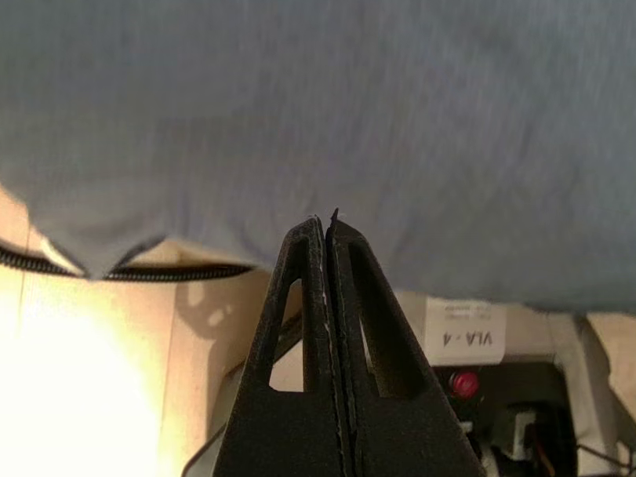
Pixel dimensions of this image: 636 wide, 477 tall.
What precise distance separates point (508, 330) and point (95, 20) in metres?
0.513

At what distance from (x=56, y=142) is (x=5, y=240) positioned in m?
0.542

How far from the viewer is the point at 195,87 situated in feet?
0.539

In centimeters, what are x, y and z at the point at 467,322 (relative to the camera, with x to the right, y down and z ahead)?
(15.3, 8.8, 53.9)

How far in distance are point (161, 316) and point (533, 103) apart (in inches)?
22.16

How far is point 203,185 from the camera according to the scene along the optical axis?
0.183m

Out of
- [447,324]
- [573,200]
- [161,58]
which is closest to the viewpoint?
[161,58]

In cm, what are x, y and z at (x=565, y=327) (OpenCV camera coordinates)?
(27.1, 9.9, 58.1)

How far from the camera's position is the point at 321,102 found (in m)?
0.175

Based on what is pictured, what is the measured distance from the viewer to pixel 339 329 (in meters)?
0.099

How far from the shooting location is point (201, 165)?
179 millimetres

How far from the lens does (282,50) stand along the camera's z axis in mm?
165

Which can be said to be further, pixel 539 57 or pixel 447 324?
pixel 447 324

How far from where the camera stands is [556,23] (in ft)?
0.655

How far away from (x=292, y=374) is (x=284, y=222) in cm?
34.4

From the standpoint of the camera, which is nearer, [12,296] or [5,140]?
[5,140]

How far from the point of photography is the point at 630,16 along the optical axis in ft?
0.696

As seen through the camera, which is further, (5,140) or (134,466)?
(134,466)

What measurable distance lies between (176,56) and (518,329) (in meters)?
0.502

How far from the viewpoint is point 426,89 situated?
0.187m

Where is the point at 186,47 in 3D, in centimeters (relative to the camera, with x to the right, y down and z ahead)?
(-4.2, -6.0, 15.9)

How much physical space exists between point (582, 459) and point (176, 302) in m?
0.517

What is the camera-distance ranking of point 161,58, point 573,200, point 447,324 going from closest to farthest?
1. point 161,58
2. point 573,200
3. point 447,324
